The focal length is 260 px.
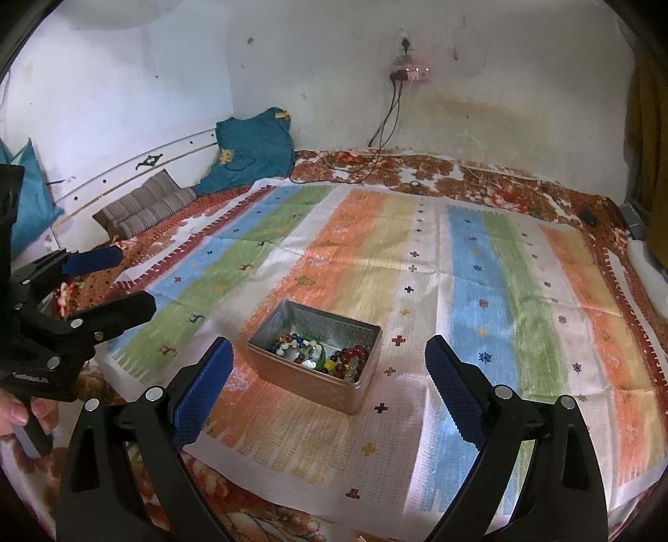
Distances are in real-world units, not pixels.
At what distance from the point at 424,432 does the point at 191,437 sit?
252 mm

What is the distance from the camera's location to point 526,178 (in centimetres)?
80.0

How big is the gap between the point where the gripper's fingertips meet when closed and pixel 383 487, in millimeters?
189

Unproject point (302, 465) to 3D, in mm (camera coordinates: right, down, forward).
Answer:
(-32, 200, 211)

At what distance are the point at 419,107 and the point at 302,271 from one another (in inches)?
34.95

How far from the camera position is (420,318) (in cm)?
38.4

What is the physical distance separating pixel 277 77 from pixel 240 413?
1.387 meters

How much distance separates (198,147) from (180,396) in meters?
1.331

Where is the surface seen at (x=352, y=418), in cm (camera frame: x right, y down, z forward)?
(2.2, 16.8, 26.2)

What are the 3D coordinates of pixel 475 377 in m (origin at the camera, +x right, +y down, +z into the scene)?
(0.052, 0.038, 0.078)

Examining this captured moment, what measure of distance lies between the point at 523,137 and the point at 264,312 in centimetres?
115.2

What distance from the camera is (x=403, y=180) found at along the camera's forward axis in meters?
0.887

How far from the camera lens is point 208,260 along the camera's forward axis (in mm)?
542

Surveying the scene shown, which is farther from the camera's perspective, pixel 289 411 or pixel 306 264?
pixel 306 264

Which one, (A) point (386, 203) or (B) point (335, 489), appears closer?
(B) point (335, 489)

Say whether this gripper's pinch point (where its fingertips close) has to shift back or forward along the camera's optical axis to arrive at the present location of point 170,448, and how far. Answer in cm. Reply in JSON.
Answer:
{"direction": "back", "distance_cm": 8.5}

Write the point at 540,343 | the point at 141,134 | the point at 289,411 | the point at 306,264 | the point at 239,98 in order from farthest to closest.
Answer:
the point at 239,98, the point at 141,134, the point at 306,264, the point at 540,343, the point at 289,411

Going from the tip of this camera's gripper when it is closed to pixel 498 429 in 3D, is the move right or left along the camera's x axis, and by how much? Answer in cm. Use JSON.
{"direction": "right", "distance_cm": 4.6}

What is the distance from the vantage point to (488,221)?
65.6 centimetres

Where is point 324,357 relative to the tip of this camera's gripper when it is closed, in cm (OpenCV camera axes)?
(-1.3, 7.9, 20.7)

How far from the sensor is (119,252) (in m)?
0.162

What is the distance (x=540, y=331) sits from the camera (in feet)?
1.085

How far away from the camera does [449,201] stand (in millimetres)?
763

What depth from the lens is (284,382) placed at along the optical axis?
0.285 m

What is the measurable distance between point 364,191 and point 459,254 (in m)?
0.412

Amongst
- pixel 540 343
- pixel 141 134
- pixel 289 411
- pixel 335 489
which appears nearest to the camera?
pixel 335 489

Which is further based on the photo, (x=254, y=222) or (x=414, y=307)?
(x=254, y=222)
